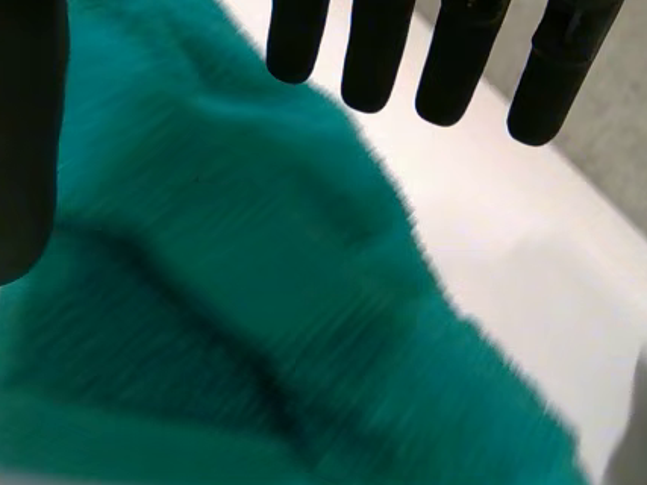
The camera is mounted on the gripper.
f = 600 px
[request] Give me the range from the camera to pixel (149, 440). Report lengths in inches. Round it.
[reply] 6 in
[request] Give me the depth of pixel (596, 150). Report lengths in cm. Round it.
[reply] 58 cm
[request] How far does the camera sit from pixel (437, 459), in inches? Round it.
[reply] 7 in
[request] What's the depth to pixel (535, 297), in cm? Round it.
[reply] 35 cm
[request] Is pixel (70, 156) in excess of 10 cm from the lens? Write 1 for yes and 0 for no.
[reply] 1
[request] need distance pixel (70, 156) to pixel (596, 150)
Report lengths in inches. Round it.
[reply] 21 in
